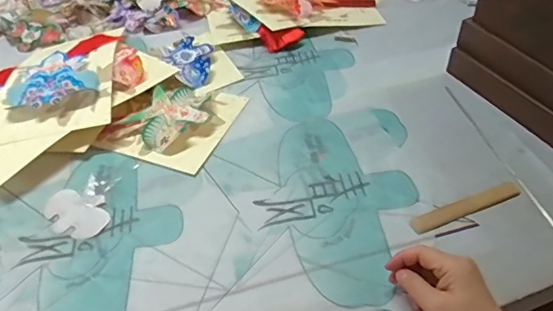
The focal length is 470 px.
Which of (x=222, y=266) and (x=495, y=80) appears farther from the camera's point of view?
(x=495, y=80)

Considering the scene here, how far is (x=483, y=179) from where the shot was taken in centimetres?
58.8

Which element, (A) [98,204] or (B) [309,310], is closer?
(B) [309,310]

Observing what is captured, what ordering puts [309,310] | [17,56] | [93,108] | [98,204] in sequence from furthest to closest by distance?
[17,56] → [93,108] → [98,204] → [309,310]

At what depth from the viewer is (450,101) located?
700 millimetres

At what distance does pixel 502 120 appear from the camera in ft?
2.17

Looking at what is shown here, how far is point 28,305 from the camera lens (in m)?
0.51

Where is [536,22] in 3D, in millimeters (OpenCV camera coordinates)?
(317, -162, 581)

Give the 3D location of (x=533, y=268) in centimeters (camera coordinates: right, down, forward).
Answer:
(27.4, 12.1, 51.4)

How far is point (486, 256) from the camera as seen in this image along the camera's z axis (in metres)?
0.53

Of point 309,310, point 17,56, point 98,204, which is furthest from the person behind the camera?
point 17,56

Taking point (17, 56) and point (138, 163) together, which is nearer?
point (138, 163)

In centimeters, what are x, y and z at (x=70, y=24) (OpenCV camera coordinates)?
(-41.9, -26.7, 94.0)

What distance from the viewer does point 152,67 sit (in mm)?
769

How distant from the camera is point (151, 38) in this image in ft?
2.88

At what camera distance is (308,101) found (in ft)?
2.37

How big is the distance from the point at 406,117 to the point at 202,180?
0.30 m

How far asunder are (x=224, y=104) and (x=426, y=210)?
33.9cm

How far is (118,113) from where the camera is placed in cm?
74.5

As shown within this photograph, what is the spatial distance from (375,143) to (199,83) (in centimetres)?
30.7

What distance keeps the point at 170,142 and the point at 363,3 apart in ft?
1.58

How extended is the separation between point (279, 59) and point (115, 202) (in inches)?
14.66

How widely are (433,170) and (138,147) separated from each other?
1.325 ft
